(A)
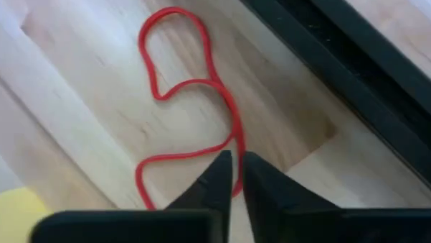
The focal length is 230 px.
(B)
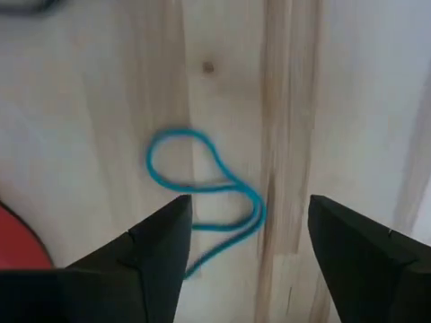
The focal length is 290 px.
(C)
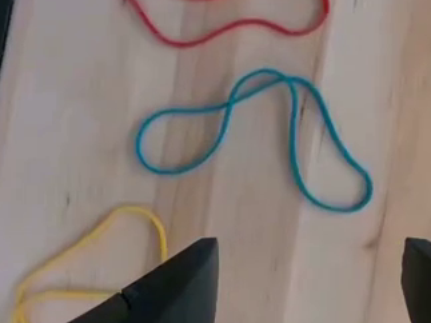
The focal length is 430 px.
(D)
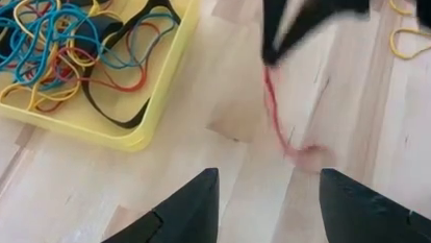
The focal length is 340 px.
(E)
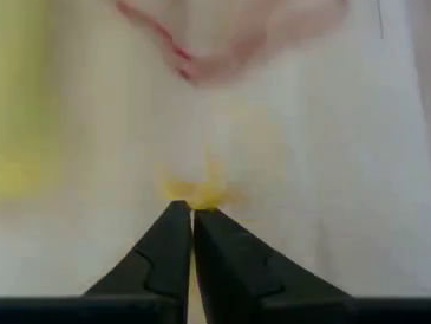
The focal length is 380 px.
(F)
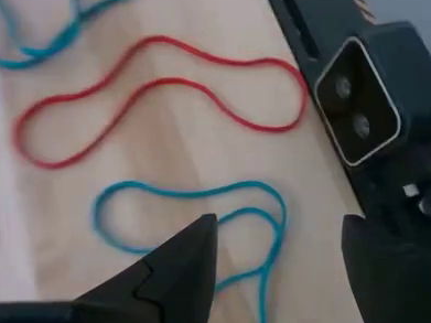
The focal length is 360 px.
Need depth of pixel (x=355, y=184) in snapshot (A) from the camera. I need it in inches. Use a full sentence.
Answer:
In camera coordinates, pixel (x=355, y=184) in snapshot (A) has a depth of 3.4 inches.
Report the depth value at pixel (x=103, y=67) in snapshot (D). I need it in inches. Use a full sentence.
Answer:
Pixel (x=103, y=67) in snapshot (D) is at a depth of 13.4 inches.
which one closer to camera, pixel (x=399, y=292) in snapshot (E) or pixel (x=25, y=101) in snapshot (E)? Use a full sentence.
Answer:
Comparing pixel (x=399, y=292) in snapshot (E) and pixel (x=25, y=101) in snapshot (E), the smaller distance from the camera belongs to pixel (x=399, y=292) in snapshot (E).
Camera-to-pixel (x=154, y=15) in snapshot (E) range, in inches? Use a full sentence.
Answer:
Looking through the camera, pixel (x=154, y=15) in snapshot (E) is about 7.1 inches away.
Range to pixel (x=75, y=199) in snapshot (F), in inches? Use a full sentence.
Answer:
The z-distance from the camera to pixel (x=75, y=199) in snapshot (F) is 6.3 inches.
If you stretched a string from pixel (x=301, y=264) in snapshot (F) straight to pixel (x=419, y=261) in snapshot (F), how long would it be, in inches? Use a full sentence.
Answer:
The distance separating pixel (x=301, y=264) in snapshot (F) and pixel (x=419, y=261) in snapshot (F) is roughly 3.5 inches.
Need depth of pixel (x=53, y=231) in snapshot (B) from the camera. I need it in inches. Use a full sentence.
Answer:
The camera sees pixel (x=53, y=231) in snapshot (B) at a depth of 6.0 inches.
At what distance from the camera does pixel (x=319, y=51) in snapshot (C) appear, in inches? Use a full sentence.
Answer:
Seen from the camera, pixel (x=319, y=51) in snapshot (C) lies at a depth of 8.4 inches.
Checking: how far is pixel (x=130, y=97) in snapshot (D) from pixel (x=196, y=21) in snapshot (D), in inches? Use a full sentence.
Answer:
As the crow flies, pixel (x=130, y=97) in snapshot (D) to pixel (x=196, y=21) in snapshot (D) is 4.0 inches.
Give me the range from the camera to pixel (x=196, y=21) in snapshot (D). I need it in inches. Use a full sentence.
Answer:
Looking through the camera, pixel (x=196, y=21) in snapshot (D) is about 13.8 inches away.
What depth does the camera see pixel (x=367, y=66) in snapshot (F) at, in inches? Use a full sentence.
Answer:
The depth at pixel (x=367, y=66) in snapshot (F) is 5.1 inches.
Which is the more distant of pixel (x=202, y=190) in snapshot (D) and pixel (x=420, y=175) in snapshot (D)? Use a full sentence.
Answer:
Between pixel (x=420, y=175) in snapshot (D) and pixel (x=202, y=190) in snapshot (D), the one that lies farther from the camera is pixel (x=420, y=175) in snapshot (D).
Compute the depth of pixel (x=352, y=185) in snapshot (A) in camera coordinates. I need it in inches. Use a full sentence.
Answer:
Pixel (x=352, y=185) in snapshot (A) sits 3.4 inches from the camera.
